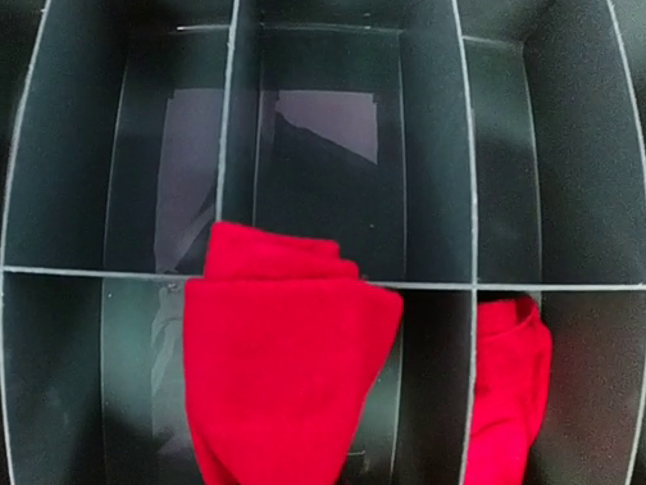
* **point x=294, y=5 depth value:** 0.156 m
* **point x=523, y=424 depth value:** 0.131 m
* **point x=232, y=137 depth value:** 0.106 m
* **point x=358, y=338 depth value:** 0.078 m
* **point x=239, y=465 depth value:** 0.071 m
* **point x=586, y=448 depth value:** 0.118 m
